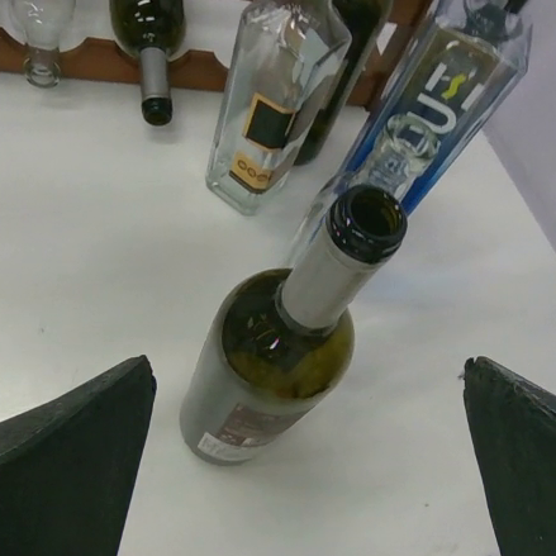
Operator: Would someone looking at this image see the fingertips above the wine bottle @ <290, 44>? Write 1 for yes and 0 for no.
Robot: 0
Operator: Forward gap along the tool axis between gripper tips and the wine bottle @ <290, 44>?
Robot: Around 28.8 centimetres
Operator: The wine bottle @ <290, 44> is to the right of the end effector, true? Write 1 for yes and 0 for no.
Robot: 0
